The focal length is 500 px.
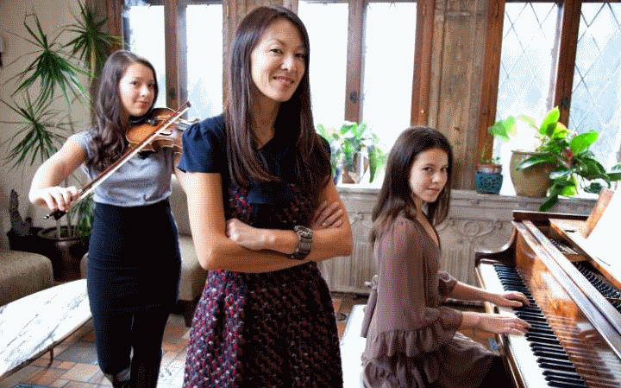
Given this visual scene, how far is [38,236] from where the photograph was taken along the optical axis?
12.2 feet

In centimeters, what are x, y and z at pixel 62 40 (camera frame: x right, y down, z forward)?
(-194, -120, 387)

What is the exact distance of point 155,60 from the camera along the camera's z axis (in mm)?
4012

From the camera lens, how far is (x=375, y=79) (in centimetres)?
374

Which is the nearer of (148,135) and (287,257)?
(287,257)

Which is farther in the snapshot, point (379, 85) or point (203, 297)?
point (379, 85)

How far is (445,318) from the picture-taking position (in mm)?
1431

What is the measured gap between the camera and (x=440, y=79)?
3.48 meters

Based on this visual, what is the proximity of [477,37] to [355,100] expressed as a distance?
3.10 feet

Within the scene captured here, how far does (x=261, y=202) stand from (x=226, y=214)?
0.27 feet

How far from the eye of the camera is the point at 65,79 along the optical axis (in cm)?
362

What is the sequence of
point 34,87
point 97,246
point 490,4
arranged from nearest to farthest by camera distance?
point 97,246 → point 490,4 → point 34,87

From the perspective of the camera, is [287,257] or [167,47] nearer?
[287,257]

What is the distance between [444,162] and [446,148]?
49 millimetres

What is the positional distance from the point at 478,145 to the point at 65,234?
3.16 m

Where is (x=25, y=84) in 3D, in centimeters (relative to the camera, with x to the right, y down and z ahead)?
(-202, -78, 351)

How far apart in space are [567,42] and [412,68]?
1031 millimetres

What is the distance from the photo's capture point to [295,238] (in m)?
0.97

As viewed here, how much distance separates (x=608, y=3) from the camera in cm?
337

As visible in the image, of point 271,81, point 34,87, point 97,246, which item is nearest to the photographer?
point 271,81

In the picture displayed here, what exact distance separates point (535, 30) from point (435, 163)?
2.53m

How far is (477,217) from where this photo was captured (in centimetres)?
335

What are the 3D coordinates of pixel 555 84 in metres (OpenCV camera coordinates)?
(1.69, -0.76, 3.44)
